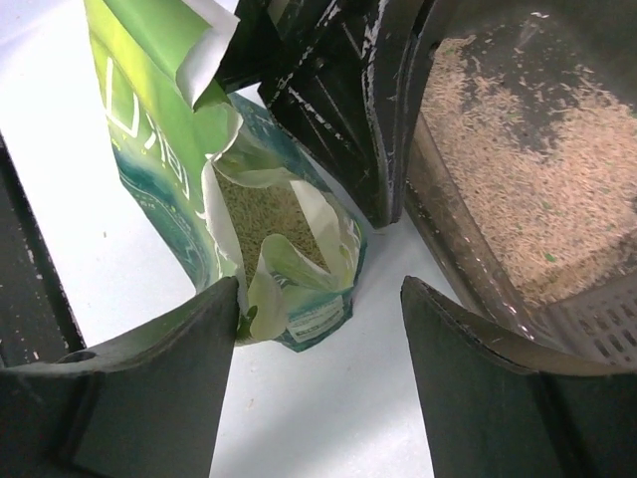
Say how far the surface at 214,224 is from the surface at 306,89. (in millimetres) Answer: 72
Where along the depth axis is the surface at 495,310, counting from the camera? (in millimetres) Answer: 271
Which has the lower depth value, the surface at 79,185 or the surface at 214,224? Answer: surface at 214,224
